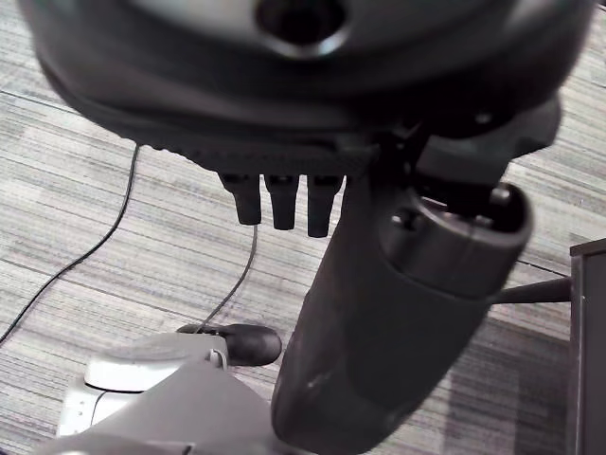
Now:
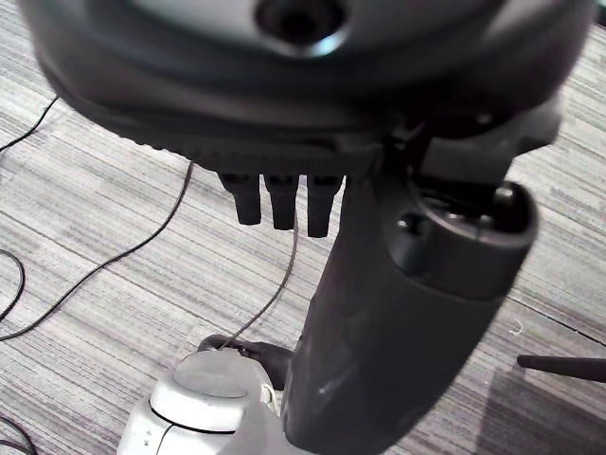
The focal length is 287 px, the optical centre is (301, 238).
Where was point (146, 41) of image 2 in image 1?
on the gripper
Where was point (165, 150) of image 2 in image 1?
on the gripper
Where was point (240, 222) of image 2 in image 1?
on the gripper
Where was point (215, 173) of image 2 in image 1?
on the gripper
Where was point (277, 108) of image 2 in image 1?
on the gripper
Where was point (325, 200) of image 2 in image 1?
on the gripper
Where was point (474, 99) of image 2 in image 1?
on the gripper
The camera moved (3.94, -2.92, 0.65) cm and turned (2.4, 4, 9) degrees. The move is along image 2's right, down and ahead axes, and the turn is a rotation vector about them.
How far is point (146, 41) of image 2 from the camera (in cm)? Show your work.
Same point in image 1: it moves with the camera, so can't triangulate
Estimated depth ≈ 3.7 cm
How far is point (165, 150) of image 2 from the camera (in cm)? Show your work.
Same point in image 1: it moves with the camera, so can't triangulate
Estimated depth ≈ 4.7 cm
